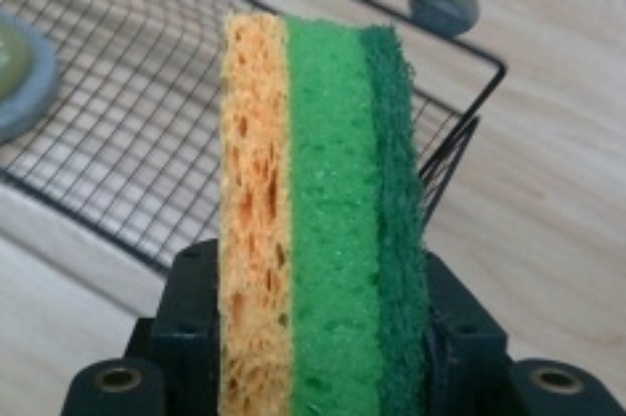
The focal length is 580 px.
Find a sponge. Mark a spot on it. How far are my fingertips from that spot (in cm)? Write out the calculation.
Where the fingertips would meet: at (296, 282), depth ≈ 11.2 cm
Sponge: at (324, 298), depth ≈ 7.3 cm
Forward = object depth − fingertip depth = 7.3 − 11.2 = -3.9 cm
Right of the fingertips ≈ 0.0 cm
Down from the fingertips ≈ 0.0 cm
Distance = √(forward² + right² + down²) = √((-3.9)² + 0.0² + 0.0²) = 3.9 cm
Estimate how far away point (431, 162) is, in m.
0.323
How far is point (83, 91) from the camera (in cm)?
36.1
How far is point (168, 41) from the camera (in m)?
0.375
